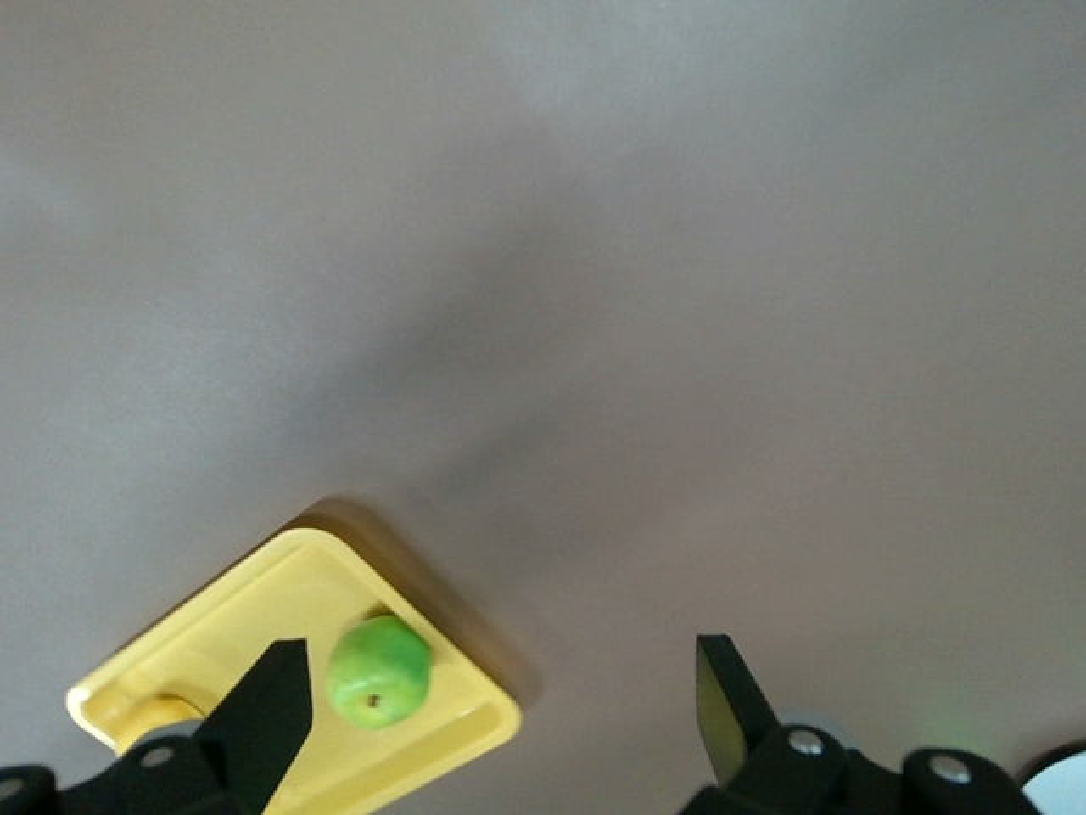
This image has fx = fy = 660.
If the frame stays fixed, which way must the picture move to put the apple in the centre, left or right?
right
If the camera swivels sideways, in which direction, right or left, is the apple lost before it is ever centred?
right
